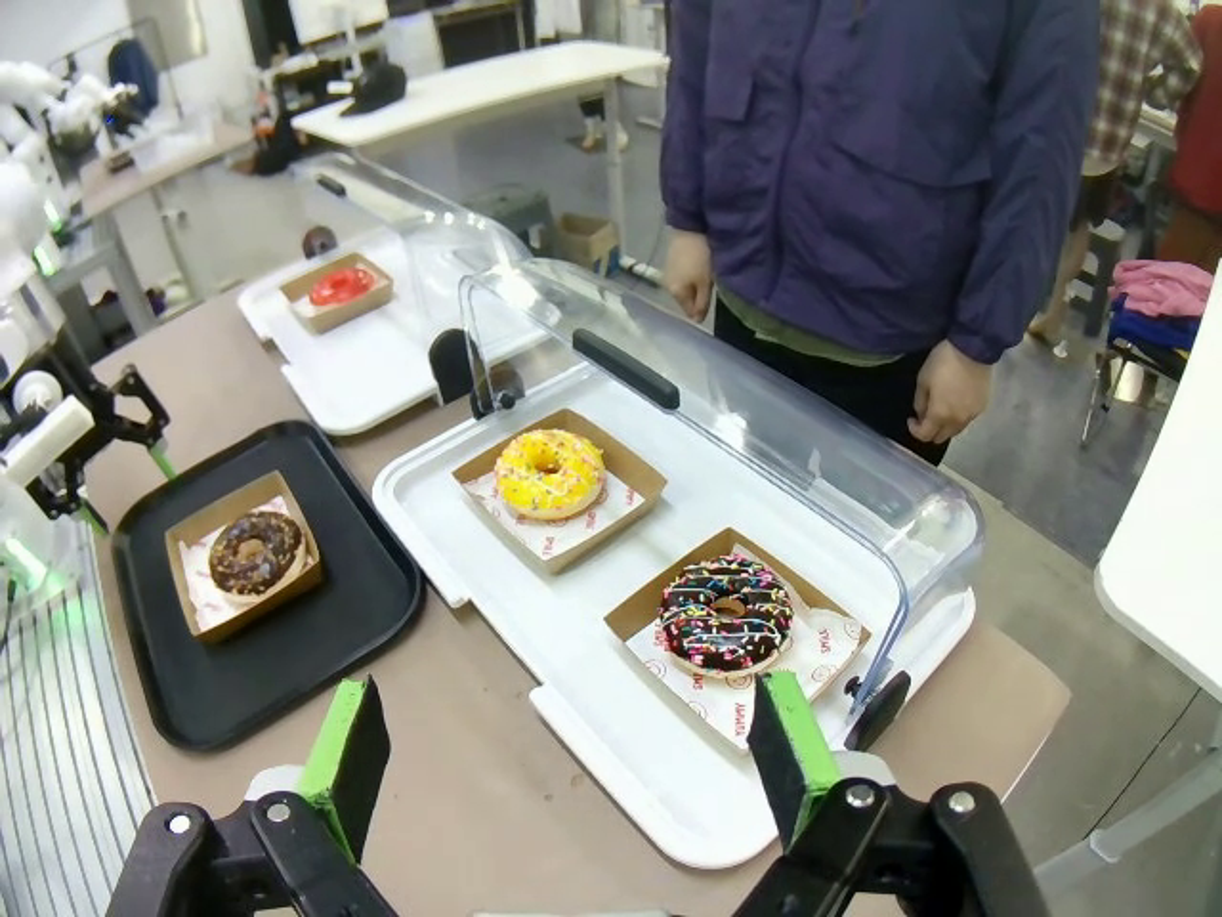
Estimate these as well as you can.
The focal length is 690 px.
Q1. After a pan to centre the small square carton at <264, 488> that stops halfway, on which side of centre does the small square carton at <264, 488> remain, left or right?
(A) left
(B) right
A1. A

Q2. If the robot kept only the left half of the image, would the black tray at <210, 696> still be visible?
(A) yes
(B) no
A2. A

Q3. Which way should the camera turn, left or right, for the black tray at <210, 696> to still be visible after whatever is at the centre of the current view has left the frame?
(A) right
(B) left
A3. B

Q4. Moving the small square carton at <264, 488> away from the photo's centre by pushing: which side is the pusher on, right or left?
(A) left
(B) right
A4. B

